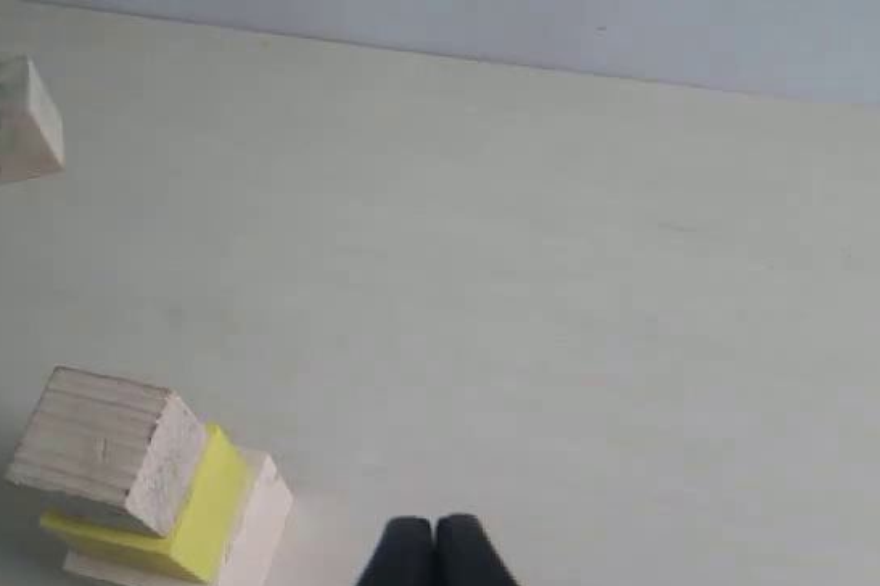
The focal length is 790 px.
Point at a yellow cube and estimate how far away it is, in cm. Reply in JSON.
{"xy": [189, 554], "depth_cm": 35.6}
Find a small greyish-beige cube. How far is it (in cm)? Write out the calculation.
Location: (113, 446)
Opposite edges: (30, 418), (189, 480)
Apparent size = sqrt((189 - 30)**2 + (480 - 418)**2) = 171 px
Real size ~ 6.7 cm
Depth = focal length * real size / apparent size = 790 * 6.7 / 171 = 31.0 cm
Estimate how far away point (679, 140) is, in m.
0.610
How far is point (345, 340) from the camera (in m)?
0.535
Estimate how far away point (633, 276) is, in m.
0.553
